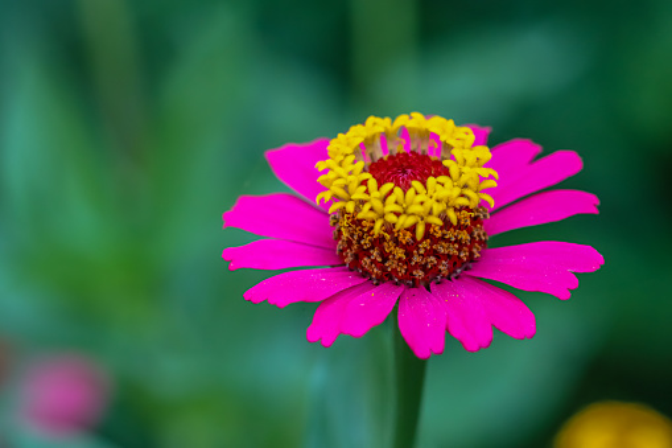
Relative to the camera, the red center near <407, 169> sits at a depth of 7.3 in.
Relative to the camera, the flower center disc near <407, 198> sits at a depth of 7.0 in.
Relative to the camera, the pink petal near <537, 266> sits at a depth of 6.8 in.
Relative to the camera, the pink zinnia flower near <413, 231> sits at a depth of 7.1 in.
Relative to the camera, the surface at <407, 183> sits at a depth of 7.2 in.
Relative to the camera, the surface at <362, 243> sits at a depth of 7.1 in.
